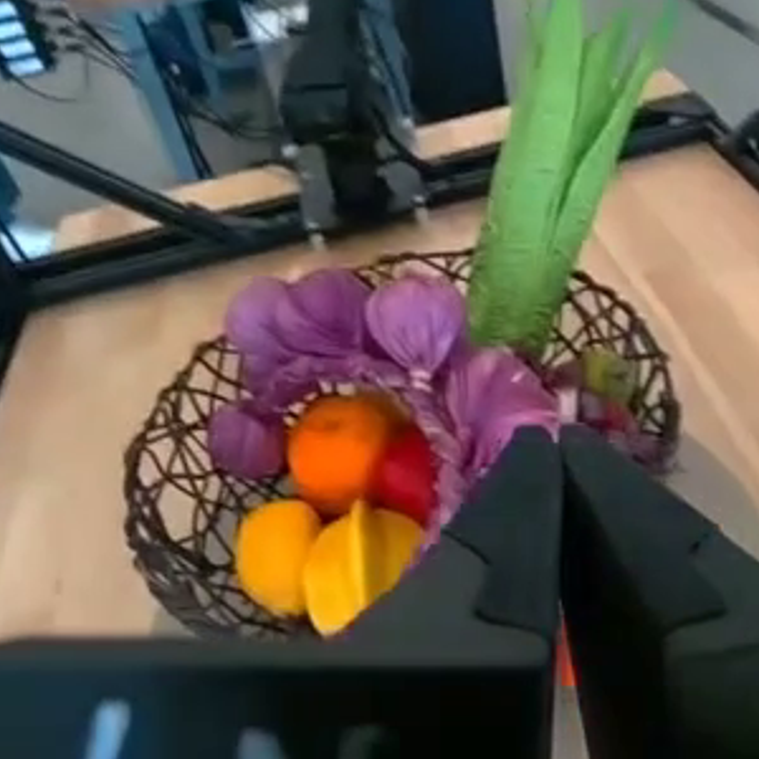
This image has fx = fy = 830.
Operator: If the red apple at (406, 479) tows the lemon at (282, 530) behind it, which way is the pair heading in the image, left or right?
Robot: right
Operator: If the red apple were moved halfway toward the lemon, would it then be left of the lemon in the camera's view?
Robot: no
